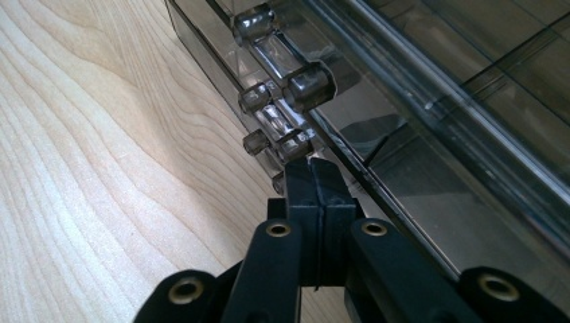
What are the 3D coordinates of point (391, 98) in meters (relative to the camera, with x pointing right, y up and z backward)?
(0.023, 0.013, -0.063)

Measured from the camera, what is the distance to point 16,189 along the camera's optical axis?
0.488 feet

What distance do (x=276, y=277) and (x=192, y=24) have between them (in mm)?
141

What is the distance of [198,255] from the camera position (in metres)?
0.14

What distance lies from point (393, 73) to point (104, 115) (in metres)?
0.17

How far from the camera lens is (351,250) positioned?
0.07 metres

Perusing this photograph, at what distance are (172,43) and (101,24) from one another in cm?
5.2

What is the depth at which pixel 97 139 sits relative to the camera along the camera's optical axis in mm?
162

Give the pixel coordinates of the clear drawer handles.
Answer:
(277, 125)

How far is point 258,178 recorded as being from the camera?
0.522 ft

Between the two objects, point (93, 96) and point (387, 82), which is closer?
point (387, 82)

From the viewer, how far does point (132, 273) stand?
0.448 feet

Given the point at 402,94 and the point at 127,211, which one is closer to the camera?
the point at 402,94

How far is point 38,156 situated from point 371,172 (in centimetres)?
17.4

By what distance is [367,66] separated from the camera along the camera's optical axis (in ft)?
0.21

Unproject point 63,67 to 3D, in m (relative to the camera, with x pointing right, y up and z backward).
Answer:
(-0.137, 0.058, -0.180)

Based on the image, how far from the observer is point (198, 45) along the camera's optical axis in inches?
6.43
